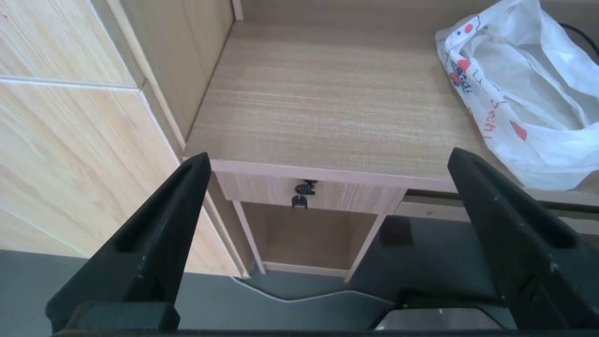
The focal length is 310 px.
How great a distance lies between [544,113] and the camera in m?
0.46

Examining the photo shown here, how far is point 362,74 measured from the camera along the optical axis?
50.9 centimetres

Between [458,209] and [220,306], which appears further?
[220,306]

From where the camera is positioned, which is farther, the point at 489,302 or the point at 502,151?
the point at 489,302

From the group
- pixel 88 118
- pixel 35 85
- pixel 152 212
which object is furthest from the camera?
pixel 88 118

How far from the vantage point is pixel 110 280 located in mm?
73

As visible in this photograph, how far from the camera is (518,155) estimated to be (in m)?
0.37

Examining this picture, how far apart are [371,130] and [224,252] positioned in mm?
508

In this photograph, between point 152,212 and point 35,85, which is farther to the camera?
point 35,85

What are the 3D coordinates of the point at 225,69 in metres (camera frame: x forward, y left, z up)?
(0.505, 0.125, 0.172)

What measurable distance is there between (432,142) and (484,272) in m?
0.86

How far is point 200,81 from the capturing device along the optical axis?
1.501 ft

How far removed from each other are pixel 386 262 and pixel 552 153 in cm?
79.0

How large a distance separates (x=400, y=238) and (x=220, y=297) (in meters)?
0.66

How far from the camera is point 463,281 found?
1.03 meters

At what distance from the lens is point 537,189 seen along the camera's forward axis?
1.286 ft

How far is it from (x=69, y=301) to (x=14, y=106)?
1.390 feet

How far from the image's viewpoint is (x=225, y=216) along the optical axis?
2.138ft

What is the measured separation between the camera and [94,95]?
0.33m

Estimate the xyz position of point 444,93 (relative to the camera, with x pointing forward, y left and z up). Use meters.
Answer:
(0.491, -0.231, 0.130)

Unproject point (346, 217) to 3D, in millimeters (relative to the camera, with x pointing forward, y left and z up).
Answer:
(1004, -152, -144)

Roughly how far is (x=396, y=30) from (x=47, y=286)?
130.4 cm

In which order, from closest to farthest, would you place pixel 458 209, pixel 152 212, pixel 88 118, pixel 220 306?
1. pixel 152 212
2. pixel 88 118
3. pixel 458 209
4. pixel 220 306
